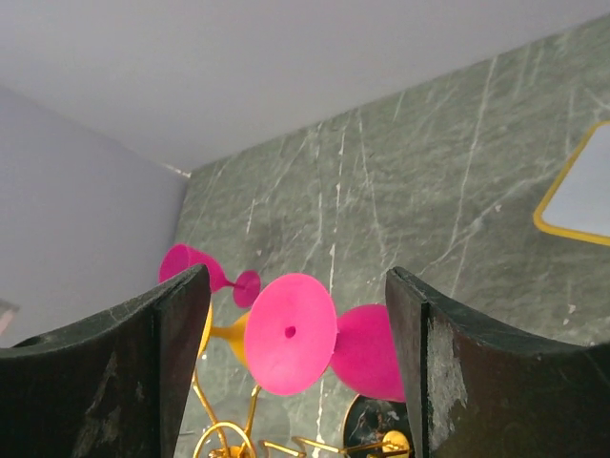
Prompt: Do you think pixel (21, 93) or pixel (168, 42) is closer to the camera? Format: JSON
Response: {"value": "pixel (168, 42)"}

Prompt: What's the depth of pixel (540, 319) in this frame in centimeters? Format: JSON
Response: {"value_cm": 41.8}

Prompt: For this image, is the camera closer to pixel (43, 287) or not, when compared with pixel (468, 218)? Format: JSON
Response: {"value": false}

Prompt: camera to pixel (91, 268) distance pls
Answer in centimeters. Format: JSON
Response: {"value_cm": 82.7}

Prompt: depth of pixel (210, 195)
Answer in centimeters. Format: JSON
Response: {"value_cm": 92.7}

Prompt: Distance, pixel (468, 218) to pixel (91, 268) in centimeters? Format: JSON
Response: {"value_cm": 77.8}

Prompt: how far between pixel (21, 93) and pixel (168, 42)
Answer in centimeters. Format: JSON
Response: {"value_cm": 39.7}

